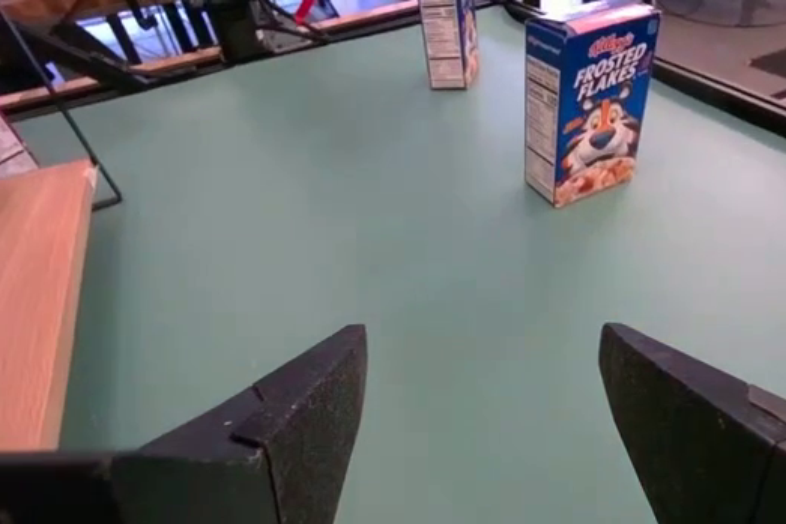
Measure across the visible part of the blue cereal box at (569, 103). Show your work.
True span ≈ 8.3 cm
Endpoints: (527, 103), (644, 104)
Span in pixels = √((644 - 527)² + (104 - 103)²) = 117 px
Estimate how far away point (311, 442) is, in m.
0.072
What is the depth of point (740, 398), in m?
0.076
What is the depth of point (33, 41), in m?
0.566
